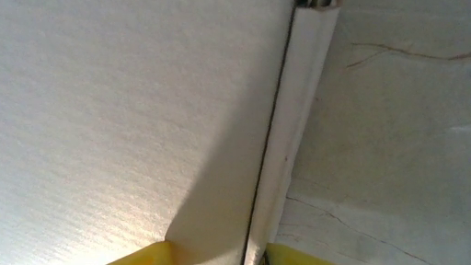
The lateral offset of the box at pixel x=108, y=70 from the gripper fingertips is 27 mm left.
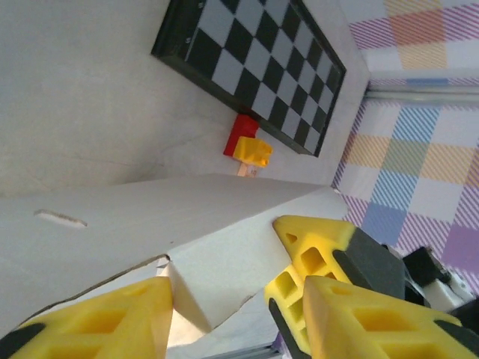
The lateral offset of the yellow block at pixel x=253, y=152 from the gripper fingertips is 24 mm right.
